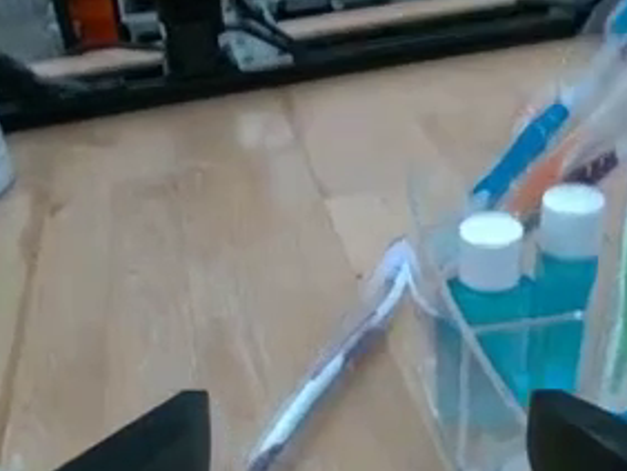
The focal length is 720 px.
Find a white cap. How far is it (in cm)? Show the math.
Pixel: (490, 232)
Opposite edges: (459, 252), (521, 252)
Size in pixels = 521 - 459 = 62 px
Actual size: about 2.1 cm
Depth = focal length * actual size / size in pixels = 720 * 2.1 / 62 = 24.4 cm
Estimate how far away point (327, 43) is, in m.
0.670
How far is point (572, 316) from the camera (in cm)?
25.5
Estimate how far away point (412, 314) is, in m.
0.373
